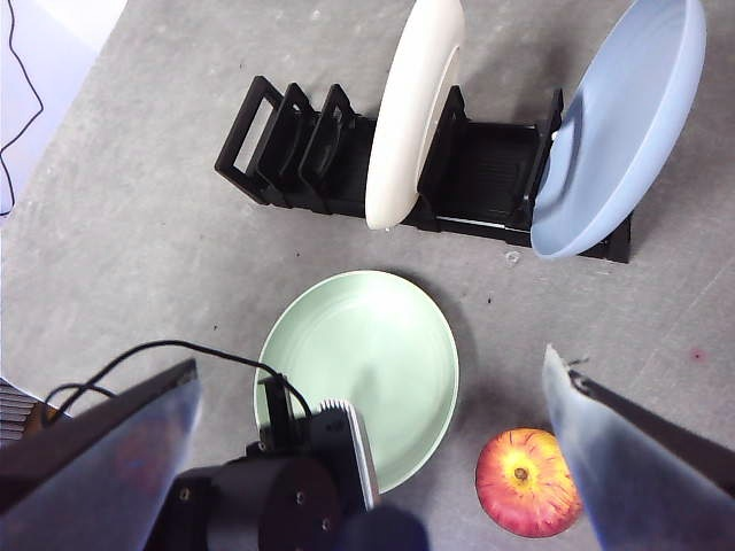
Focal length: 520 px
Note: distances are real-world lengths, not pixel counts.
- I'm wondering how far the spot at pixel (486, 25) is from the spot at pixel (611, 372).
- Roughly 39.2 centimetres.
- I'm wondering how far the spot at pixel (326, 138) is from the spot at pixel (594, 358).
- Roughly 32.5 centimetres.
- I'm wondering how far the spot at pixel (701, 425) is from the spot at pixel (426, 26).
- Roughly 33.2 centimetres.
- Distance of the spot at pixel (426, 26) from the lens?
- The camera is 34.3 centimetres from the spot at pixel (426, 26).
- From this vantage point, how far off is the spot at pixel (486, 25)?
- About 56.9 centimetres from the camera.
- Are the camera and the spot at pixel (484, 420) less than 90 centimetres apart? True or false?
- True.
- What's the depth to the spot at pixel (326, 138)?
- Looks like 52.8 centimetres.
